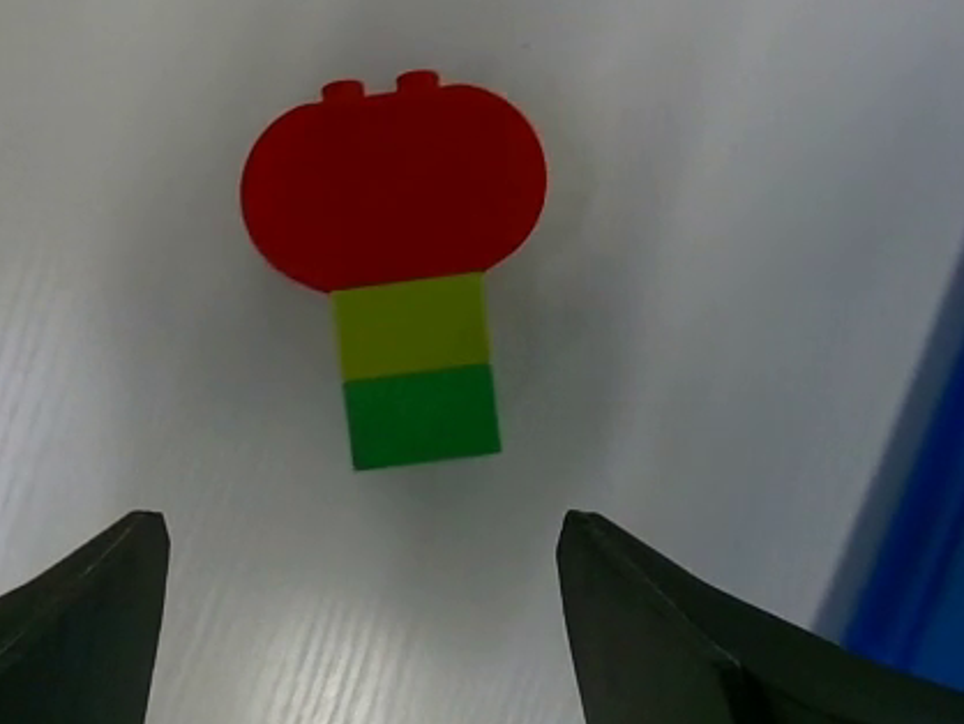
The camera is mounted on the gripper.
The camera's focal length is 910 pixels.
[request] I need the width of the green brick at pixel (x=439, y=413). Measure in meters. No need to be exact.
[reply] 0.02 m
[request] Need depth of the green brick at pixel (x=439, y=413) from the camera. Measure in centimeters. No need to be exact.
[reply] 19 cm
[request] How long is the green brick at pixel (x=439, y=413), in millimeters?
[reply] 30 mm
